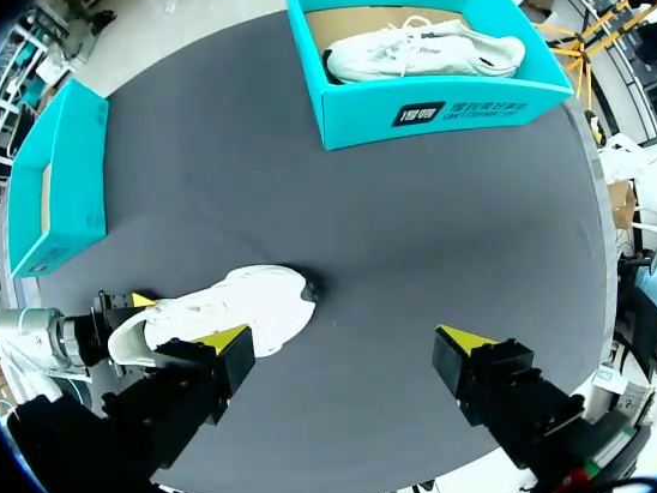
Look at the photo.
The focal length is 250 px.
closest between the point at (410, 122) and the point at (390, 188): point at (410, 122)
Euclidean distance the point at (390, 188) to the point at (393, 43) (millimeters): 191
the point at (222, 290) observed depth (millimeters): 255
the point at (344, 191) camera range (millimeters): 318
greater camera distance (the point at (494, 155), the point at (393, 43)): point at (494, 155)
